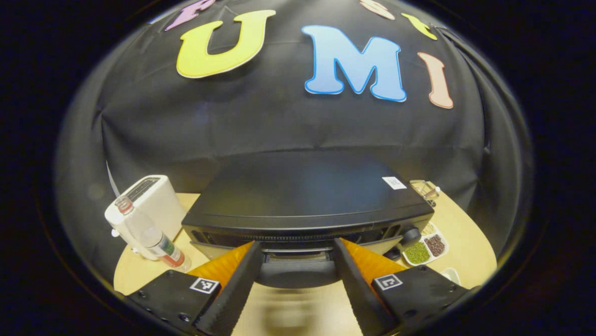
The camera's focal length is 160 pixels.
Give me the direct distance from the black electric oven at (302,200) to the dark door handle at (296,270).
99 millimeters

How far apart, point to point, are the spot at (351,127) and the spot at (421,212)?
372 millimeters

Give me the direct distance from the spot at (360,92) to the spot at (351,121).
113 millimeters

